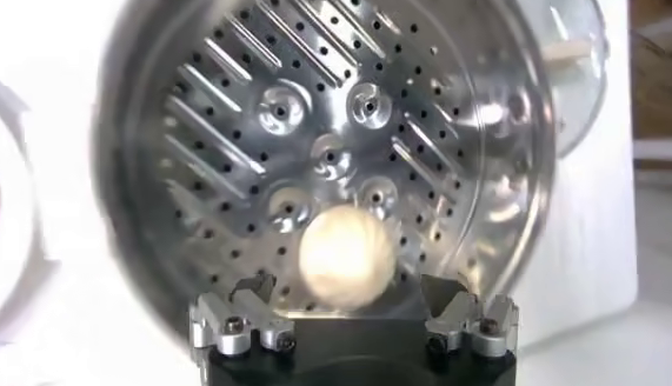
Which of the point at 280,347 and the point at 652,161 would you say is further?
the point at 652,161

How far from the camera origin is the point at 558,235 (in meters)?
0.610

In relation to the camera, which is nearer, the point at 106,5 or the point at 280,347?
the point at 280,347

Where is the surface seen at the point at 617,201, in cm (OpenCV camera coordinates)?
(46.9, 1.5, 64.5)

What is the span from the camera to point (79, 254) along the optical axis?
15.63 inches

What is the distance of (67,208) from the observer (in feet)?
1.272

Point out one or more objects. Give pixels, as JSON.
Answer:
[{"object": "steamer tray", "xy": [304, 126]}, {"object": "baozi", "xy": [348, 253]}]

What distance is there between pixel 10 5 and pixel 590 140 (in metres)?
0.771

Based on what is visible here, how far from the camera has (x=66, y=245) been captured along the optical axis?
39.2 centimetres

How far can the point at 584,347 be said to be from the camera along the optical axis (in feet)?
1.678

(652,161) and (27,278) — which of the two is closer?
(27,278)

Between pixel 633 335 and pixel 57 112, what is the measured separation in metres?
0.755

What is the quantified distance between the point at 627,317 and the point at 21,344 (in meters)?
0.770

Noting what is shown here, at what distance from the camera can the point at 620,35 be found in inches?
24.36

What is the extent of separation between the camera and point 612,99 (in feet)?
2.047

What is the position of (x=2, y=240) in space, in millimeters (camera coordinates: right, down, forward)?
(-334, 48, 378)

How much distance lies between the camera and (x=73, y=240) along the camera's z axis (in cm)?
39.3
